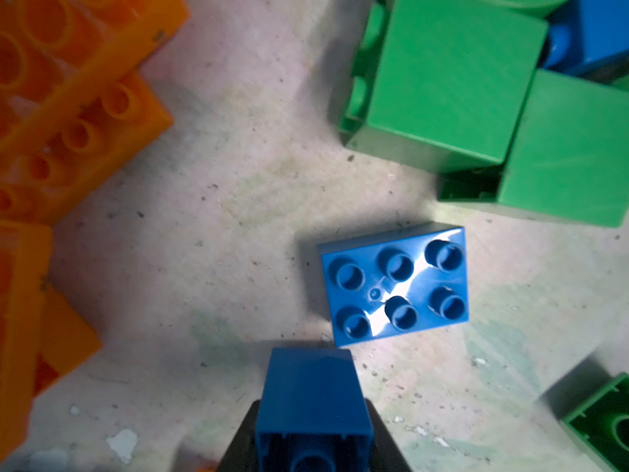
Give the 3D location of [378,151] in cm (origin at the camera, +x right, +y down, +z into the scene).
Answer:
(2.1, -2.6, 8.9)

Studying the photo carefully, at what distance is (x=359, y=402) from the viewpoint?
0.076 meters

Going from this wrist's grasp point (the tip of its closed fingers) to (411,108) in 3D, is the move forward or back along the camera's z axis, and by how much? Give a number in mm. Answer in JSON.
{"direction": "back", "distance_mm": 24}

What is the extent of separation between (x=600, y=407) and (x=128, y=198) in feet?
0.686

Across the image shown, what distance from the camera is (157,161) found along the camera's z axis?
0.094 m

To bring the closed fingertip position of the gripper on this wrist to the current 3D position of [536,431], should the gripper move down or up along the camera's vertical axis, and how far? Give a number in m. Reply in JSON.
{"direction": "down", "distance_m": 0.030}

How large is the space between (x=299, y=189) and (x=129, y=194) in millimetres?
60

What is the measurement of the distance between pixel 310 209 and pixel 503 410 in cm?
12.5

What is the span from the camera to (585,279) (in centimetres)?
11.3

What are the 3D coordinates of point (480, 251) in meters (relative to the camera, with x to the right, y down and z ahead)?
(0.067, 0.006, 0.108)

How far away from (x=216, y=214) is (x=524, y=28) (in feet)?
0.321

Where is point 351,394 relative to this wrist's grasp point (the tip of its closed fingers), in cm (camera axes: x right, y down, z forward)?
(1.4, -1.1, -1.1)

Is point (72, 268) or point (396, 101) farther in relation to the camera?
point (72, 268)

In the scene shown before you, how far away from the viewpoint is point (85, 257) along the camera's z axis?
0.096 m

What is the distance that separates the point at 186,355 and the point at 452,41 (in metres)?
0.127

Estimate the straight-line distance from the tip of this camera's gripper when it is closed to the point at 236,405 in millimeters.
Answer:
38

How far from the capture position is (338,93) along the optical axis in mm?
95

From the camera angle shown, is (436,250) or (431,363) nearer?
(436,250)

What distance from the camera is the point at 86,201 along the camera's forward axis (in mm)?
94

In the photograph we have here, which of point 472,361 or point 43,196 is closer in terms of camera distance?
point 43,196

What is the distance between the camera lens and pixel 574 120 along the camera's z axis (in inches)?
2.78

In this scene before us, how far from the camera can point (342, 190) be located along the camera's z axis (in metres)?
0.100

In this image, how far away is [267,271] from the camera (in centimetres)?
10.2

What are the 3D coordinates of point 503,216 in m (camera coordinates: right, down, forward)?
(0.074, -0.007, 0.106)

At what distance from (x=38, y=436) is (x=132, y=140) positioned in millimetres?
123
